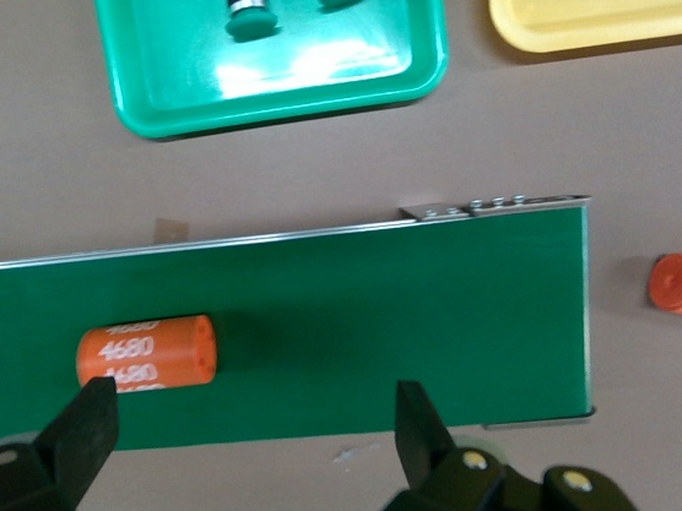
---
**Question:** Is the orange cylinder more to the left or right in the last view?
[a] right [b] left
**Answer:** [b] left

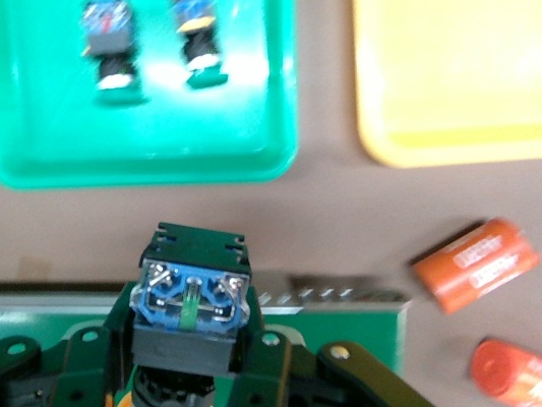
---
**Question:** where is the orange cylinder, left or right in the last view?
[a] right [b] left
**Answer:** [a] right

